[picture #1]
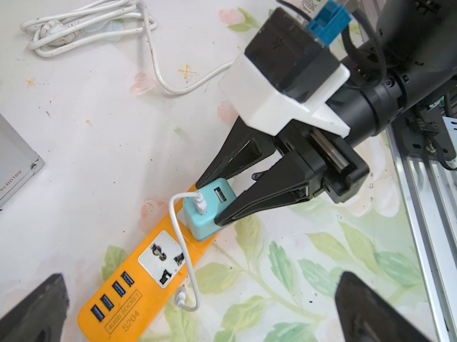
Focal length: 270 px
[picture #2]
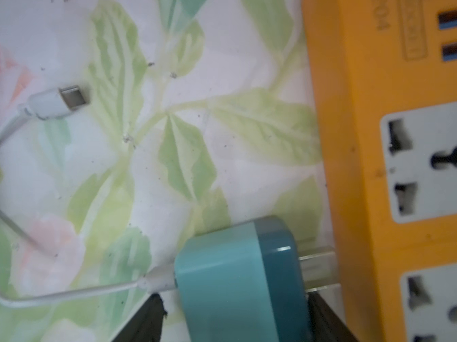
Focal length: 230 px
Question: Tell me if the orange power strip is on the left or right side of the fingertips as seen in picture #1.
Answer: left

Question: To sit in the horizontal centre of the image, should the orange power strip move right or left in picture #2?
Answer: left

